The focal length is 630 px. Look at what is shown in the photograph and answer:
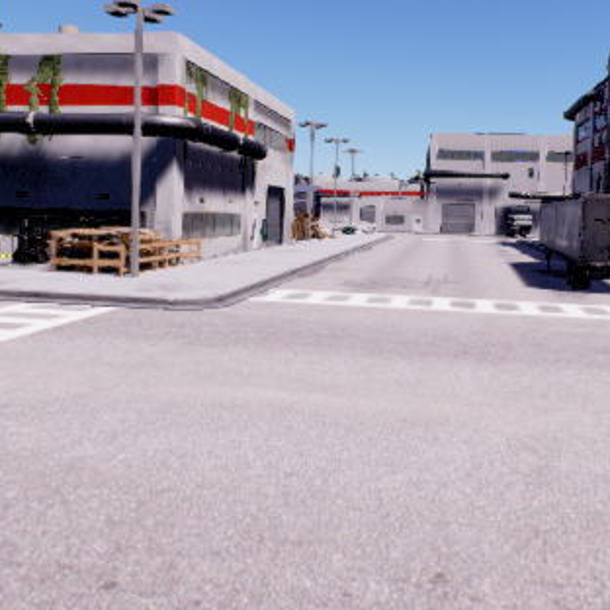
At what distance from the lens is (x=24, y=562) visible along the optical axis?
5.65m

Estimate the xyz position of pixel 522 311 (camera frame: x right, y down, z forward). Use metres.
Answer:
(6.88, 0.16, 19.18)

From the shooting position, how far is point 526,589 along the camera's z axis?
16.9 ft

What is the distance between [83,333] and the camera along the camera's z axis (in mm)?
14911

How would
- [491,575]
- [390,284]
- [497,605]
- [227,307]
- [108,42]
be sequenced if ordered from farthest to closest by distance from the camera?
[108,42] > [390,284] > [227,307] > [491,575] > [497,605]

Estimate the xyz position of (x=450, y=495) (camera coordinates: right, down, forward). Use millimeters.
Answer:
(1570, 1978, 6765)

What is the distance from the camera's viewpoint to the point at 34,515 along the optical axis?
21.1 feet

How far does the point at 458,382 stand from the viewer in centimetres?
1112

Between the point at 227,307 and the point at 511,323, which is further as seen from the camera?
the point at 227,307

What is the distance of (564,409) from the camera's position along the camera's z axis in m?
9.62

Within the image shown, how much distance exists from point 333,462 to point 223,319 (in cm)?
974

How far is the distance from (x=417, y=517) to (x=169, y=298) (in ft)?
44.4

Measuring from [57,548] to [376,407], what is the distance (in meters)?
5.02

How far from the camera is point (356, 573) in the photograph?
539 cm

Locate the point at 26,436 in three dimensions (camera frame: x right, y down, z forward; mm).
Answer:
(-3449, 1596, 8461)

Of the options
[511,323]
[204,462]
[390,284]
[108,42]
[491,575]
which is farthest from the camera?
[108,42]

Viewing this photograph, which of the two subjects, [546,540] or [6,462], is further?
[6,462]

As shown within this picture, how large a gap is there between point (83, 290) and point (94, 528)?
14976 mm

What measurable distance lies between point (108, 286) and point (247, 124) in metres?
22.0

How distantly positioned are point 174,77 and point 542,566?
28487mm

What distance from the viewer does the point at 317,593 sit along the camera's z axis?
16.9ft

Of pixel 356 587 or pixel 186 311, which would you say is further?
pixel 186 311

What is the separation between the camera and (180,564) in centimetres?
558
